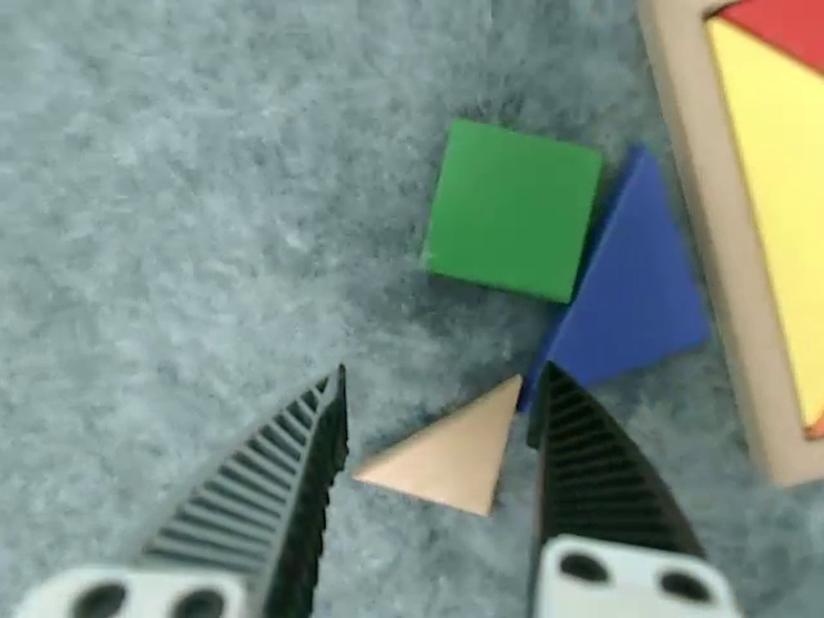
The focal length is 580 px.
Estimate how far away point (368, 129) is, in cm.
14.3
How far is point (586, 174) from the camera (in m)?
0.131
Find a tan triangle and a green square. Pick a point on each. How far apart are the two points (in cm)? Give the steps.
Tan triangle: pixel (443, 453), depth ≈ 13.9 cm
Green square: pixel (511, 209), depth ≈ 13.1 cm
Offset in the image plane ≈ 5.9 cm
Depth offset = 13.9 − 13.1 = 0.8 cm
Total distance = √(offset in the image plane² + depth offset²) = √(5.9² + 0.8²) = 6.0 cm
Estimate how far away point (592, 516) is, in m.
0.086
